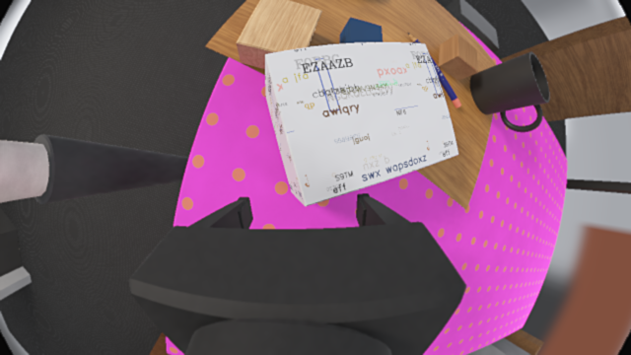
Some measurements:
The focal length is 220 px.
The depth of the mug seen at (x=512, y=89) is 18.0 cm.
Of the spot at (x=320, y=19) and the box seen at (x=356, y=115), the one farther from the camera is the spot at (x=320, y=19).
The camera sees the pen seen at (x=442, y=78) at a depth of 22.5 cm.
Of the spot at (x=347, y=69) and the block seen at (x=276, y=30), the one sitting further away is the block seen at (x=276, y=30).
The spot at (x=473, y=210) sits 25.5 cm from the camera.
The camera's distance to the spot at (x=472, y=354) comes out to 85.0 cm.
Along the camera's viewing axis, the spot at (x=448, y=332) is 26.4 cm out.
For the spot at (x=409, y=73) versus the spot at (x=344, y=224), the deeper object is the spot at (x=344, y=224).
